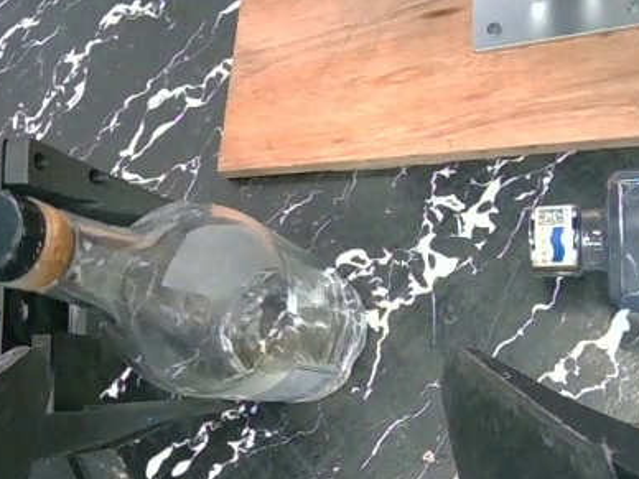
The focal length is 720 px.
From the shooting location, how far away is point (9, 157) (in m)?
0.30

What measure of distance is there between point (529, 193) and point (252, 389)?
0.665 ft

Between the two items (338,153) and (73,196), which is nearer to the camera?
(73,196)

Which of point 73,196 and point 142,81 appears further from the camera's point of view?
point 142,81

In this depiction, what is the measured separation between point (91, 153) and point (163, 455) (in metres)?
0.25

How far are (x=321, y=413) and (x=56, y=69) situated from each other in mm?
390

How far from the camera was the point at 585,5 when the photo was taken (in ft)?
1.38

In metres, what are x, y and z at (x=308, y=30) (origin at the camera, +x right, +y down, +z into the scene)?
(-0.009, -0.143, 0.496)

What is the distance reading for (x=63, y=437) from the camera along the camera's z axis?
30.1 centimetres

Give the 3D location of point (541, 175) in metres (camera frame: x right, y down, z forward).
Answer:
(0.123, -0.036, 0.417)

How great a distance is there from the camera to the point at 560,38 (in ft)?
1.38

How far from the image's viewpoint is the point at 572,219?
33.7cm

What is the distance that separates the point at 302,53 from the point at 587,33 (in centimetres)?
17.8

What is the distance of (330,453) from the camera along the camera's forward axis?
0.41 m

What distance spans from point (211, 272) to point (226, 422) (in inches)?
7.99

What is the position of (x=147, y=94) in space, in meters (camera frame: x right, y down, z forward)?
(-0.137, -0.114, 0.556)

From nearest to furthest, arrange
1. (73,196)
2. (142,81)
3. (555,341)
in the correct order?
(73,196) → (555,341) → (142,81)

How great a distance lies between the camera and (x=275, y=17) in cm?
51.1

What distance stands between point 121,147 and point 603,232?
1.201ft

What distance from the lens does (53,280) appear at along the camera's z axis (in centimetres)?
23.3

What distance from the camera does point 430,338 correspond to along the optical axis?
41.3cm

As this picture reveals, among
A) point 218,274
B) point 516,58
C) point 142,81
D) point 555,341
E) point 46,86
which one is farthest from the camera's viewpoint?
point 46,86

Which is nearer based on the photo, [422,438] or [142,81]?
[422,438]
